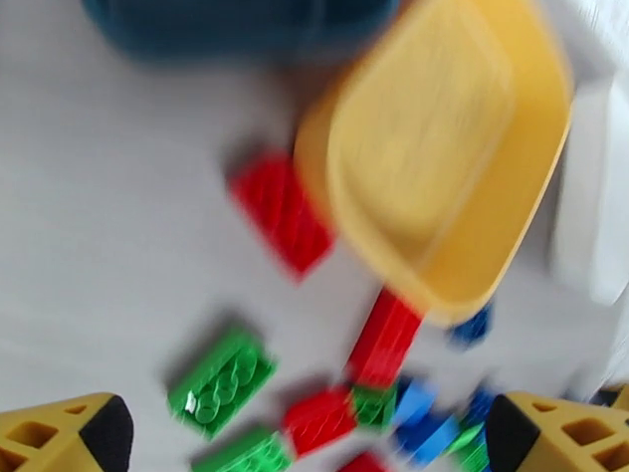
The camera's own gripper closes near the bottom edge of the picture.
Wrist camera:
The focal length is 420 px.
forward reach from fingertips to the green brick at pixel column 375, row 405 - 12.9 cm
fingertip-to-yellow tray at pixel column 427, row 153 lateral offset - Right: 9.4 cm
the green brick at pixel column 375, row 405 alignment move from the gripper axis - Right: 5.5 cm, down: 15.6 cm
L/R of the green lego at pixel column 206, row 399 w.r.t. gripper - Left
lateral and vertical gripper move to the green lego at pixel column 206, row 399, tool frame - Left: 5.3 cm, down: 10.2 cm
